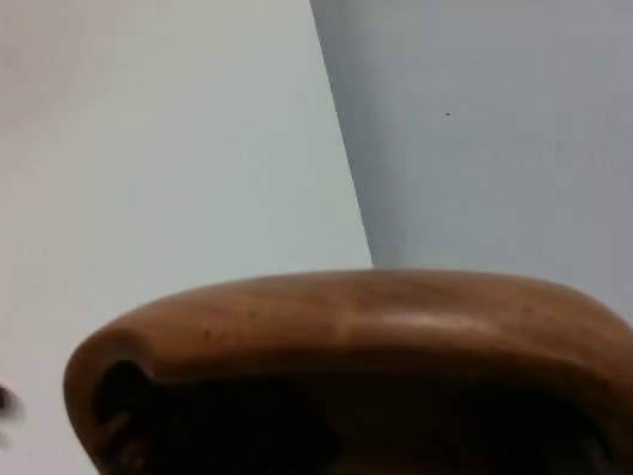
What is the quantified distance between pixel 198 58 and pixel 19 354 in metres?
0.200

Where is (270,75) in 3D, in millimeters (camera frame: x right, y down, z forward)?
(-31, -110, 495)

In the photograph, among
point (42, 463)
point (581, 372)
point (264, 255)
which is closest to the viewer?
point (581, 372)

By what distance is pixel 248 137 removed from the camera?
484 mm

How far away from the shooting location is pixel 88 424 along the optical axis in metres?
0.123

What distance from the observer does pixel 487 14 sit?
1.507 feet

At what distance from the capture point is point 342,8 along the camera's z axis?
536mm

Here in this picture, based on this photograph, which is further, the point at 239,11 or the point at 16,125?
the point at 239,11

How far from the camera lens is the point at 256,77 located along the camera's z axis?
19.09 inches

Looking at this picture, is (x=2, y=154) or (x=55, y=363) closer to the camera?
(x=2, y=154)

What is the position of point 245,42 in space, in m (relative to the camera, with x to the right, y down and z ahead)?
(-0.046, -0.127, 0.475)

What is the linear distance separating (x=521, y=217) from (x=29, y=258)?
325 mm

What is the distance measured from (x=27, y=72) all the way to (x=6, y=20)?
0.025 meters

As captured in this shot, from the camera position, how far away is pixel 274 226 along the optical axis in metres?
0.510

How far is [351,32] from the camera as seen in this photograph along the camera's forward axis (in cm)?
54.0

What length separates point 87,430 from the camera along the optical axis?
0.123m

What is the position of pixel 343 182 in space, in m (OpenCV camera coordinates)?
(0.021, -0.043, 0.566)

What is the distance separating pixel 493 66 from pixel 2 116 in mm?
296

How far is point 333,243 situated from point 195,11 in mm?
205

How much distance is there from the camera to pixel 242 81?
0.475 metres

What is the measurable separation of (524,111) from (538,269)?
0.397ft

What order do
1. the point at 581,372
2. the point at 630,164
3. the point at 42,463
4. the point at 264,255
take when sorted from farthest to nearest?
the point at 264,255
the point at 630,164
the point at 42,463
the point at 581,372

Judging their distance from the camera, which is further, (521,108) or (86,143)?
(521,108)
